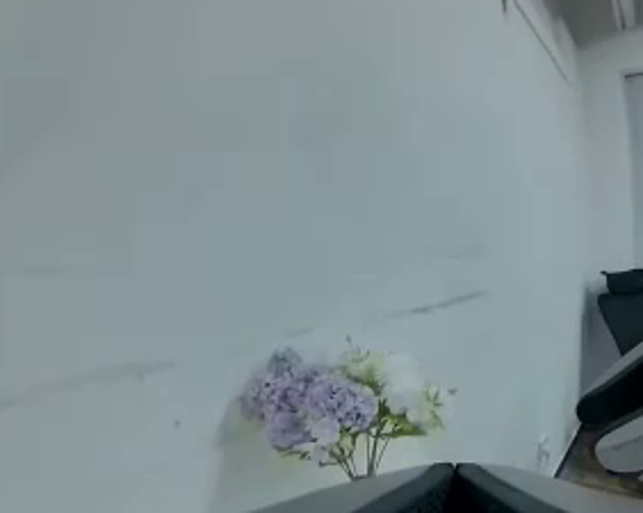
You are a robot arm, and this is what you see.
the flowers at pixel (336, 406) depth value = 28 cm
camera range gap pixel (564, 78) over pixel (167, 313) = 98 cm
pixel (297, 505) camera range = 8 cm
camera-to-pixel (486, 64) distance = 80 cm
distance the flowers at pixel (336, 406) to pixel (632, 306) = 182 cm
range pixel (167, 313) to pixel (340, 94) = 37 cm
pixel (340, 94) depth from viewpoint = 50 cm
